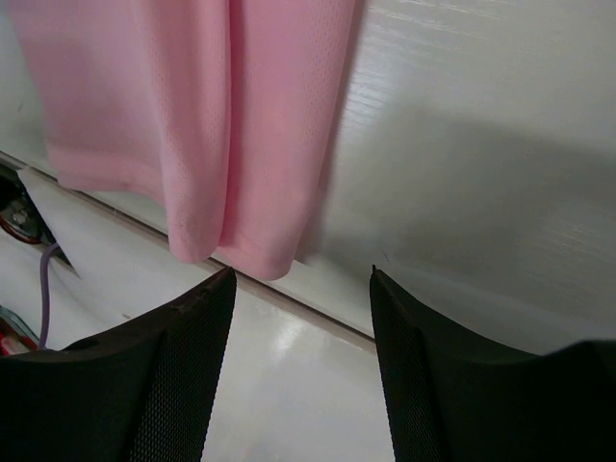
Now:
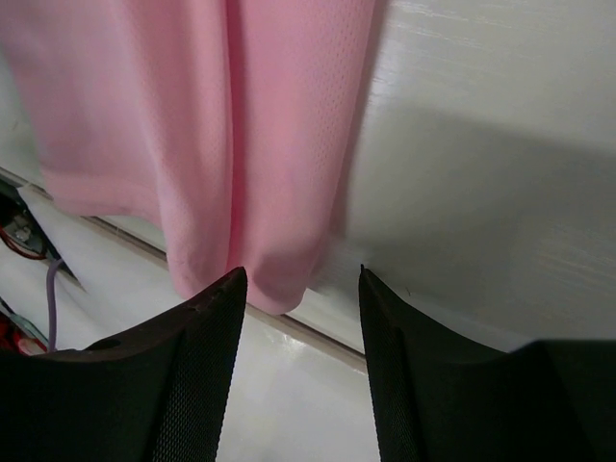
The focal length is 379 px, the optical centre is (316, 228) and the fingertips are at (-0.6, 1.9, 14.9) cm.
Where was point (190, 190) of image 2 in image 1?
[190, 158]
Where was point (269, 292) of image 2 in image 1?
[260, 261]
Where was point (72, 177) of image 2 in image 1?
[76, 153]
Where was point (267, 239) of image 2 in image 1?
[258, 208]
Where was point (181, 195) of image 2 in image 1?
[182, 162]
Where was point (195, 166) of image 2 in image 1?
[197, 137]
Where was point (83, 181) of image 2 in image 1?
[86, 157]
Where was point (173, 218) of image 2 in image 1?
[174, 185]
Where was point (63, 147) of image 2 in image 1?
[69, 124]
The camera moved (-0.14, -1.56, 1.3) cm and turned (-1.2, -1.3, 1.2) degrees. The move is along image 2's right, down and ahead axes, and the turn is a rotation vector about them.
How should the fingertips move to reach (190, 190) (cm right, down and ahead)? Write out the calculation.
Match in image 1: (190, 158)
Lens distortion: small
Without the rotation = (190, 158) rotated by (1.2, 1.3, -1.2) degrees = (197, 153)
Shift in y = 153 - 190 = -37 px
Pixels from centre = 153 - 228 = -75 px
Depth = (focal length * move down - pixels from centre * move ahead) / shift = (379 * (-1.56) - (-75) * 1.3) / (-37) = (-591.24 - (-97.5)) / (-37) = -493.74 / (-37) = 13.3 cm
Right of the camera = (x - centre x) * depth / focal length = (190 - 316) * 13.3 / 379 = -4.4 cm
Down from the camera = (y - centre y) * depth / focal length = (190 - 228) * 13.3 / 379 = -1.3 cm
From the fingertips = (right, down, depth) - fingertips = (-4.4, -1.3, 13.3) - (-0.6, 1.9, 14.9) = (-3.8, -3.2, -1.6) cm
Between the fingers? no
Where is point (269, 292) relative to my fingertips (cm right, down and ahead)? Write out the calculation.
Match in image 1: (260, 261)
Lens distortion: small
Without the rotation = (260, 261) rotated by (1.2, 1.3, -1.2) degrees = (269, 254)
Shift in y = 254 - 292 = -38 px
Pixels from centre = 254 - 228 = 26 px
Depth = (focal length * move down - pixels from centre * move ahead) / shift = (379 * (-1.56) - 26 * 1.3) / (-38) = (-591.24 - 33.8) / (-38) = -625.04 / (-38) = 16.4 cm
Right of the camera = (x - centre x) * depth / focal length = (269 - 316) * 16.4 / 379 = -2.0 cm
Down from the camera = (y - centre y) * depth / focal length = (292 - 228) * 16.4 / 379 = 2.8 cm
From the fingertips = (right, down, depth) - fingertips = (-2.0, 2.8, 16.4) - (-0.6, 1.9, 14.9) = (-1.4, 0.9, 1.5) cm
Between the fingers? maybe
